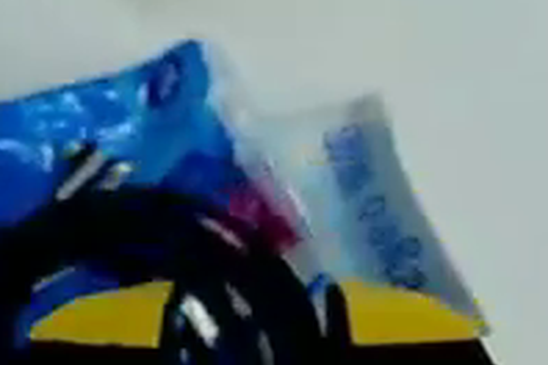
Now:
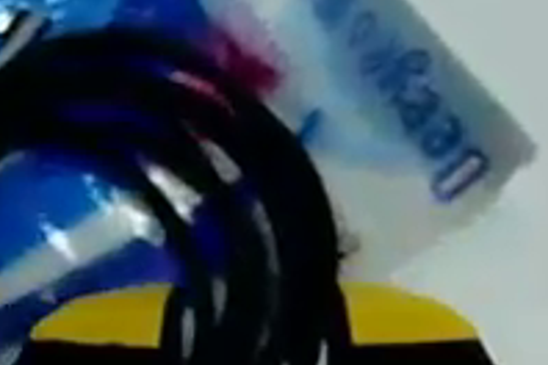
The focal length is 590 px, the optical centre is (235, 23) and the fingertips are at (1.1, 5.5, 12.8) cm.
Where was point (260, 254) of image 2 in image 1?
out of view
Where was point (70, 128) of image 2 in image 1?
[120, 256]
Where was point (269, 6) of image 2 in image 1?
[298, 176]
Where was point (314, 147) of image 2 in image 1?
[317, 298]
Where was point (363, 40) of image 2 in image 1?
[373, 216]
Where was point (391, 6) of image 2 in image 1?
[399, 195]
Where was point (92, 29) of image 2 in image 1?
[148, 183]
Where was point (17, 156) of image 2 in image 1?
[72, 269]
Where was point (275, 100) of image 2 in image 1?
[292, 256]
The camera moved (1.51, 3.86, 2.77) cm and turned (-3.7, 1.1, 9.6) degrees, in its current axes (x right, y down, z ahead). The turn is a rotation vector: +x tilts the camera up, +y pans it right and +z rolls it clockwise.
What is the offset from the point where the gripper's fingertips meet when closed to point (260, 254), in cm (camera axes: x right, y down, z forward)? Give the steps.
Match in image 1: out of view, so can't triangulate
Depth by eye ≈ 12.0 cm
Right of the camera ≈ 0.6 cm
Down from the camera ≈ 5.0 cm
From the fingertips = (right, down, depth) - fingertips = (0.6, 5.0, 12.0) - (1.1, 5.5, 12.8) = (-0.5, -0.5, -0.8) cm
Between the fingers? yes
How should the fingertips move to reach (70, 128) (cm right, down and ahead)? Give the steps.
Match in image 1: (120, 256)
Lens distortion: too large to triangulate
Depth by eye ≈ 13.8 cm
Right of the camera ≈ -4.0 cm
Down from the camera ≈ 2.6 cm
From the fingertips = (right, down, depth) - fingertips = (-4.0, 2.6, 13.8) - (1.1, 5.5, 12.8) = (-5.1, -2.9, 1.0) cm
Between the fingers? no
